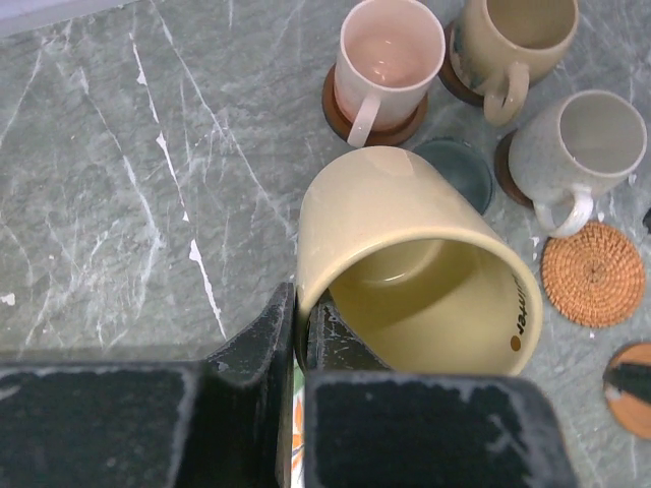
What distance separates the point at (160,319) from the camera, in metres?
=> 0.376 m.
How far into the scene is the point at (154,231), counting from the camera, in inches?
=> Close to 15.3 in.
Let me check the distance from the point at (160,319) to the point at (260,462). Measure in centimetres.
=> approx 34.6 cm
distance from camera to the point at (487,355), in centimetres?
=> 15.2 cm from the camera.
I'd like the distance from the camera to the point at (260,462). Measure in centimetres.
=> Roughly 6.4 cm.
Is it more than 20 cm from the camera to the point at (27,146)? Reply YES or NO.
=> YES
